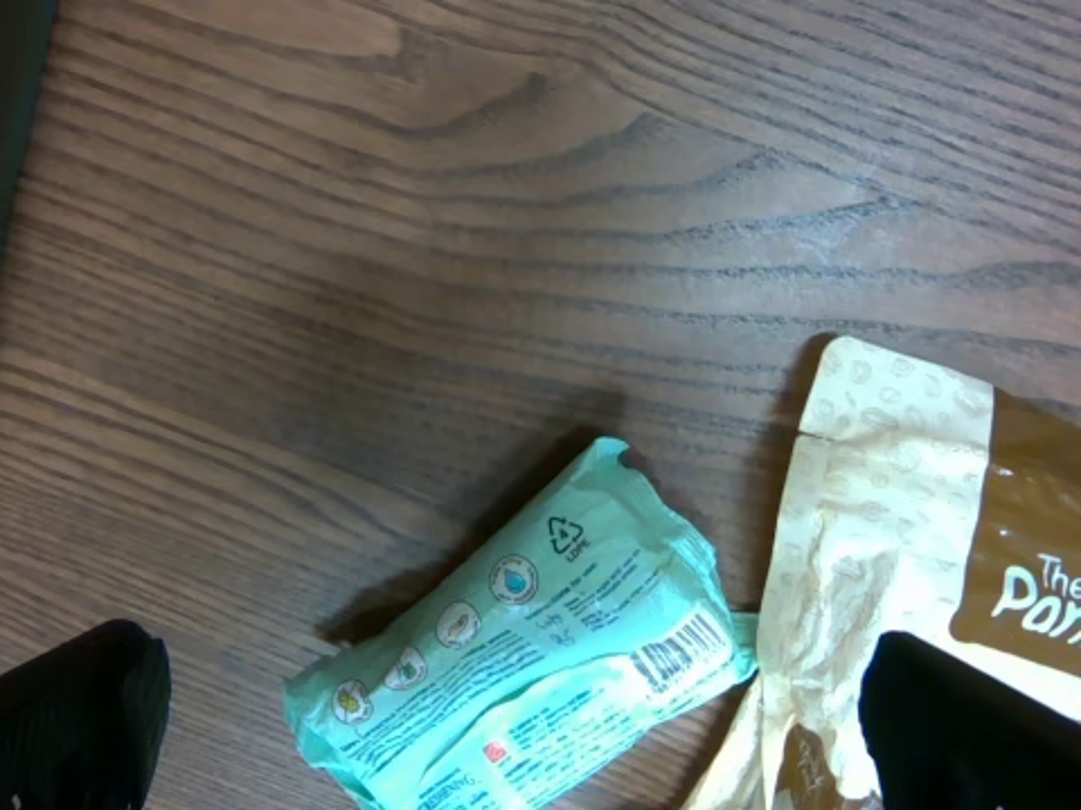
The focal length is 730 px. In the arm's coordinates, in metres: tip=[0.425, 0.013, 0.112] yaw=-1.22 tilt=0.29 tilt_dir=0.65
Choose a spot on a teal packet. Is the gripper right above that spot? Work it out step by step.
Teal packet: pixel (525, 653)
Spot straight below the gripper: (538, 450)
Offset right in the picture ≈ -0.001 m
Offset up in the picture ≈ -0.050 m
Picture right, in the arm's axes = (cos(yaw), sin(yaw)) = (cos(-1.22), sin(-1.22)) = (0.344, -0.939)
Picture up, in the arm's axes = (-sin(yaw), cos(yaw)) = (0.939, 0.344)
Move = offset right × picture right + offset up × picture up = -0.001 × (0.344, -0.939) + (-0.050) × (0.939, 0.344) = (-0.047, -0.016) m
Goal = tip + move = (0.425, 0.013) + (-0.047, -0.016) = (0.378, -0.003) m
Distance to move = √((-0.047)² + (-0.016)²) = 0.050 m
Lined up (within 0.02 m)? 0.050 ≥ 0.02, so no
